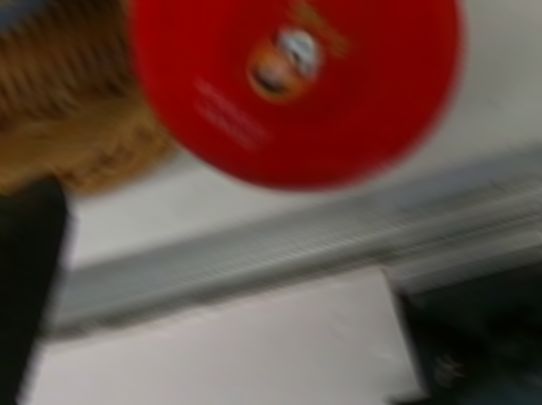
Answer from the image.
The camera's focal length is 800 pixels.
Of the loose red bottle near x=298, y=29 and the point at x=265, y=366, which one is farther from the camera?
The point at x=265, y=366

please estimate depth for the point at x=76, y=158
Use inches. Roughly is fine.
About 10 in

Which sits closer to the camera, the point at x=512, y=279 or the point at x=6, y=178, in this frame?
The point at x=6, y=178

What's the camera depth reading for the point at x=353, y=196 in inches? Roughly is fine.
About 13 in

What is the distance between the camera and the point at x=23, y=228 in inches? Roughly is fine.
About 5 in

